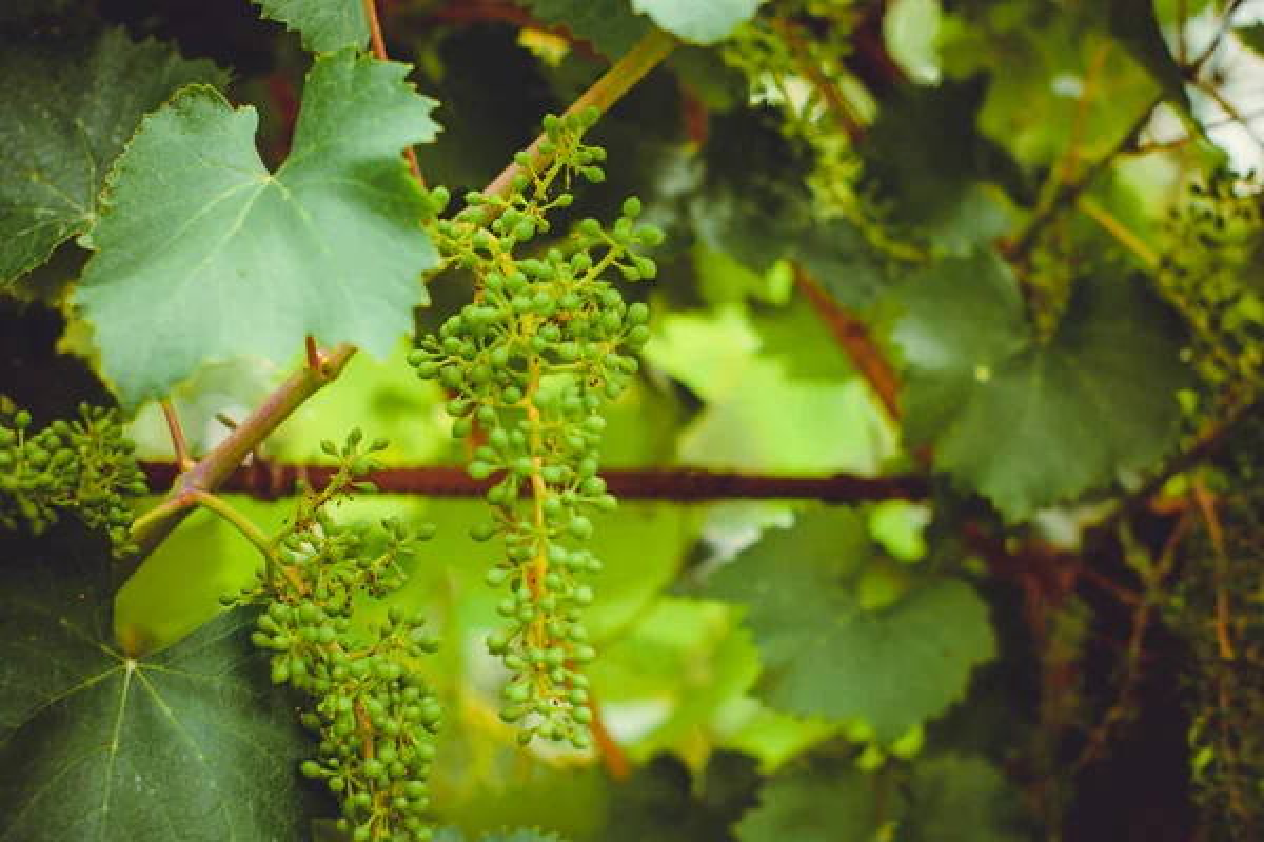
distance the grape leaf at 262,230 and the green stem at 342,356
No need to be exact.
About 3 cm.
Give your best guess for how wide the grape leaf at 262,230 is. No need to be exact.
Maybe 8 cm.
